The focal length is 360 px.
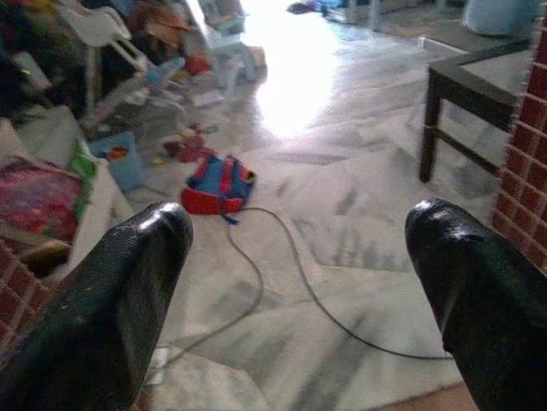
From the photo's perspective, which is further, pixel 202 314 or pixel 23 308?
pixel 202 314

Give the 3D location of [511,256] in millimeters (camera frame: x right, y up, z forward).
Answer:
(45, -10, 67)

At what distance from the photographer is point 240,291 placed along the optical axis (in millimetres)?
994

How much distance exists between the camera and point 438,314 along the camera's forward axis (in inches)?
3.27

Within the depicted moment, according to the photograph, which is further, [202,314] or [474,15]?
[474,15]

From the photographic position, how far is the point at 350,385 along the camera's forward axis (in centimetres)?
76.5

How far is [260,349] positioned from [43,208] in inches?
22.45

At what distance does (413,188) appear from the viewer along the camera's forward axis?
1.19 meters

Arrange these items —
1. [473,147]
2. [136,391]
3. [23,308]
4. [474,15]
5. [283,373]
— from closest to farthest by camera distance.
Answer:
[136,391], [23,308], [283,373], [473,147], [474,15]

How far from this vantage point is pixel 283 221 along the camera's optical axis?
46.56 inches

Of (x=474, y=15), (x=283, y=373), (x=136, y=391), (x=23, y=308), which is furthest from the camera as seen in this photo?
(x=474, y=15)

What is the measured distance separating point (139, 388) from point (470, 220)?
0.08 m

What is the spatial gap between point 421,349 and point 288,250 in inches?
17.53

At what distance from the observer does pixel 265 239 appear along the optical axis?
44.63 inches

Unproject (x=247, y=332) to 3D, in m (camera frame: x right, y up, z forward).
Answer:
(-0.066, -0.319, 0.898)

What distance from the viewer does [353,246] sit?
41.14 inches

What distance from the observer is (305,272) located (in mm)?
1004

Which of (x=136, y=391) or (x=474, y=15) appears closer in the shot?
(x=136, y=391)

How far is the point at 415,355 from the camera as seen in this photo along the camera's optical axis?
0.78m

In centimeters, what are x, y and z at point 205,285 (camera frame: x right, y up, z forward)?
(-19.7, -23.2, 103.2)

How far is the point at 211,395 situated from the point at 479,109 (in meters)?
0.92

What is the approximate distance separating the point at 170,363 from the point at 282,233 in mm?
488

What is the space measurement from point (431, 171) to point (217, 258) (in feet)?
2.46
